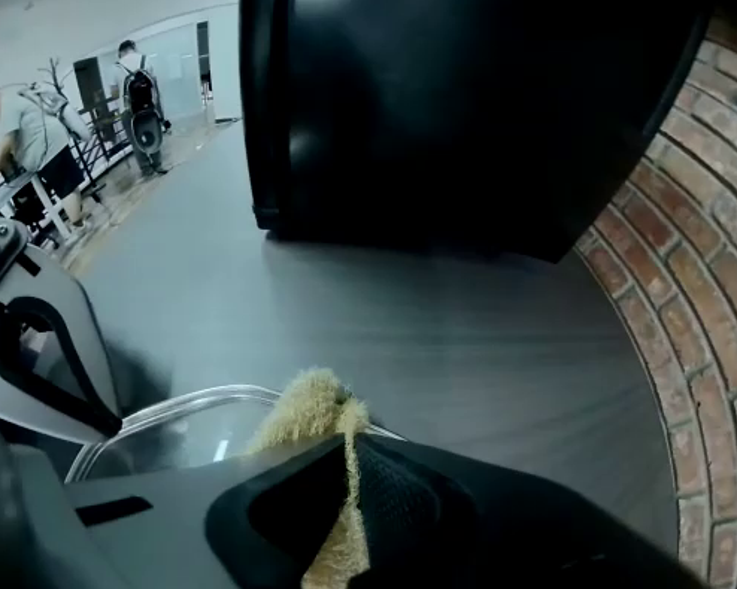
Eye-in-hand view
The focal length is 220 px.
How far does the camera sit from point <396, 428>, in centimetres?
The distance from the camera to point <396, 428> is 13.0cm.
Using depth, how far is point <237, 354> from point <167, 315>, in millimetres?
The 3D distance between point <237, 354> and point <167, 315> comes to 77mm.
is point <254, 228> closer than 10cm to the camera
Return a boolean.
false
